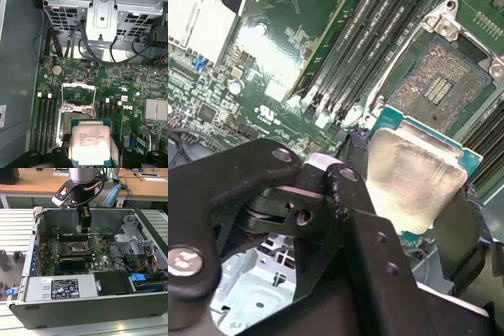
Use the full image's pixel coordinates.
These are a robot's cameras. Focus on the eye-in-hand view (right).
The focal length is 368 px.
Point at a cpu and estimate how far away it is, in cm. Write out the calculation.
Location: (409, 179)
Edges: (367, 152), (450, 200)
Span in the image = √((450 - 367)² + (200 - 152)²) = 96 px
Physical span ≈ 4.0 cm
Distance = focal length × physical span / span in the image = 368 × 4.0 / 96 = 15.3 cm
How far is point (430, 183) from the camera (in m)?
0.148
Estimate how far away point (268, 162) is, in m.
0.097
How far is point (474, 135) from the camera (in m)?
0.278
